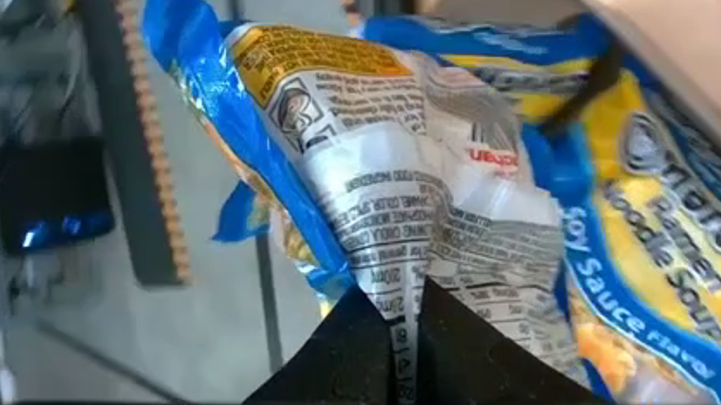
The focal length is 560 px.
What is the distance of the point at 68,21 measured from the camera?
2410 millimetres

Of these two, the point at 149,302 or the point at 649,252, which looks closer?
the point at 649,252

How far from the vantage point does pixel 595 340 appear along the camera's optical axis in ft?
0.756

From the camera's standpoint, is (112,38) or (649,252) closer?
(649,252)

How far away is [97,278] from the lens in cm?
262.6

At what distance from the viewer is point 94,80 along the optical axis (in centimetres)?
231.4

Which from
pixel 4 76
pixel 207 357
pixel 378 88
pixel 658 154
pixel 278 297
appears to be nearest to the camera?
pixel 378 88

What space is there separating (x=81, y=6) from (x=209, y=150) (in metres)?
1.062

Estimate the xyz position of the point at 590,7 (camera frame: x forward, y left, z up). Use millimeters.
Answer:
(216, -88, 75)

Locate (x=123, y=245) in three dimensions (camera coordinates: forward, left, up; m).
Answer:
(2.383, 1.035, -0.187)

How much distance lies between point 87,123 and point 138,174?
0.473 m

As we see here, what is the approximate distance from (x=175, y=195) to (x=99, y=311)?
3.424 ft

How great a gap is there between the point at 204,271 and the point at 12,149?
106.9cm

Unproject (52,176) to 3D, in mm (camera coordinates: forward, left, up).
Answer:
(2310, 1316, 110)

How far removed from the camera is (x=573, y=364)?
0.137 m

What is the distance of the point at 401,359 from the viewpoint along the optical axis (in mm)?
87

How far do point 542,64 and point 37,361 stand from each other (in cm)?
408.8

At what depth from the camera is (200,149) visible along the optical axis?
1.862m

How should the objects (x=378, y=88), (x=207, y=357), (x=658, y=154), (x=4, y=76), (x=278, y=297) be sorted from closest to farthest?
(x=378, y=88)
(x=658, y=154)
(x=278, y=297)
(x=207, y=357)
(x=4, y=76)

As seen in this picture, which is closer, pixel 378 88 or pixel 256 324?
pixel 378 88

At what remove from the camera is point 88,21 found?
2281mm

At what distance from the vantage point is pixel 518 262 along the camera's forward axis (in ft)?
0.416

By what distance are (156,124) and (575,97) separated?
202.3 cm
